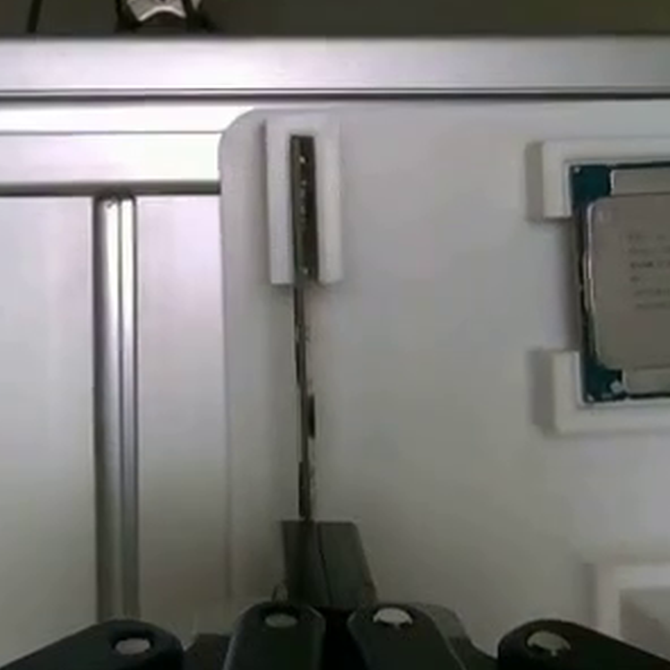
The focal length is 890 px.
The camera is 0.212 metres above the work surface.
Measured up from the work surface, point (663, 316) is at 0.021 metres.
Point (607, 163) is 0.018 metres above the work surface.
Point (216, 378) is 0.000 metres above the work surface.
